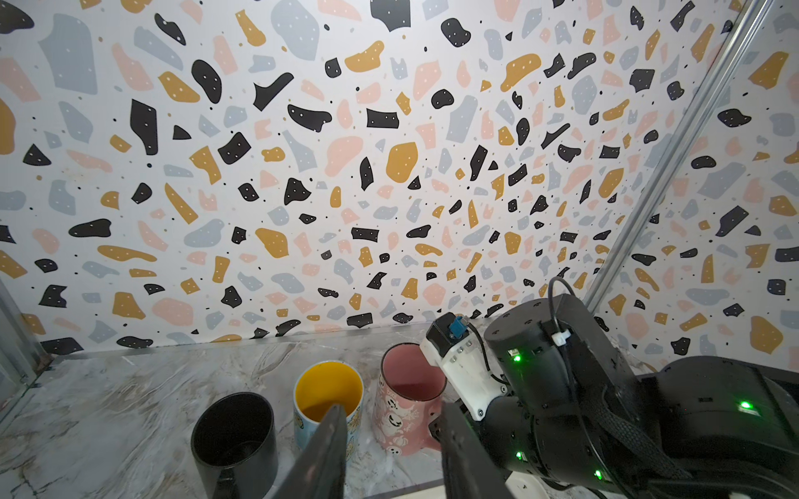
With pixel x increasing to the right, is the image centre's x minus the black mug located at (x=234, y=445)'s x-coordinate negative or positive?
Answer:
positive
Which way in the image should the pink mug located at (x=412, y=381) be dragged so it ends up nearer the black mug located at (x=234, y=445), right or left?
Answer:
left
